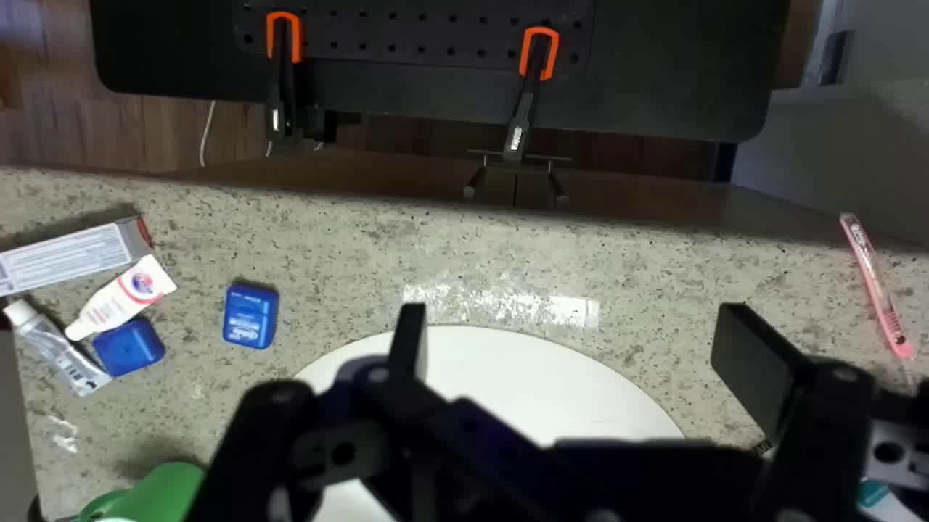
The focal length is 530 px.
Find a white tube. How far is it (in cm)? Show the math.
Position in the image: (143, 285)
Edge pixels: (105, 286), (127, 320)
Apparent size = √((127 − 105)² + (320 − 286)²) = 40 px
Physical size ≈ 3.4 cm
Depth = focal length × physical size / apparent size = 530 × 3.4 / 40 = 45.0 cm
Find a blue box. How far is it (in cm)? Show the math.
Position in the image: (131, 349)
Edge pixels: (101, 359), (156, 335)
Apparent size = √((156 − 101)² + (359 − 335)²) = 60 px
Physical size ≈ 5.6 cm
Depth = focal length × physical size / apparent size = 530 × 5.6 / 60 = 49.5 cm
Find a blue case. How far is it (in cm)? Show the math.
Position in the image: (250, 321)
Edge pixels: (246, 346), (254, 287)
Apparent size = √((254 − 246)² + (346 − 287)²) = 60 px
Physical size ≈ 5.2 cm
Depth = focal length × physical size / apparent size = 530 × 5.2 / 60 = 45.9 cm
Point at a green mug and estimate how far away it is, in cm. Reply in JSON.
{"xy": [156, 501], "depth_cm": 45.2}
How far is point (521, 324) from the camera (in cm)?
44.9
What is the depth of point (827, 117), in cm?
93.6
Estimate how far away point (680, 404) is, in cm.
45.6
